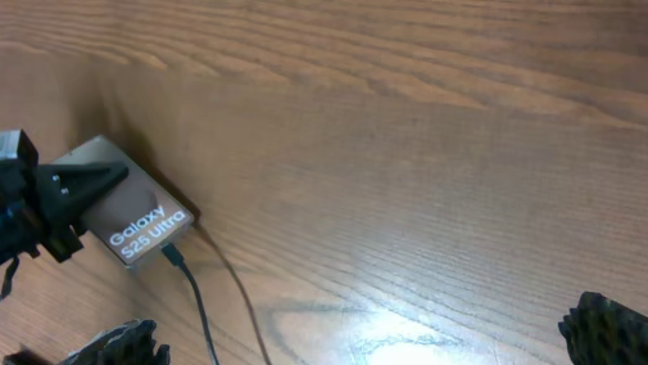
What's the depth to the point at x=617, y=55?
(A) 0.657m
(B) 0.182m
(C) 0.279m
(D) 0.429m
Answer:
C
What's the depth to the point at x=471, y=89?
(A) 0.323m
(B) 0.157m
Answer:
A
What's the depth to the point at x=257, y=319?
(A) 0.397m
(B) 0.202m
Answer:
A
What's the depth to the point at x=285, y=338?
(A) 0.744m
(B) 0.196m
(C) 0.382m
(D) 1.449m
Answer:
C
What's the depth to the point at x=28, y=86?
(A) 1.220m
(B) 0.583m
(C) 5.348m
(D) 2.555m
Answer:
B
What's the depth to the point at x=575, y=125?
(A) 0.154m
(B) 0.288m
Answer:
B
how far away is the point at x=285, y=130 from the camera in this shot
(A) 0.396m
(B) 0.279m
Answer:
A
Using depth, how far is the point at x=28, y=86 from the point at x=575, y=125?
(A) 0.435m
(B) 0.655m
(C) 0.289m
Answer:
B
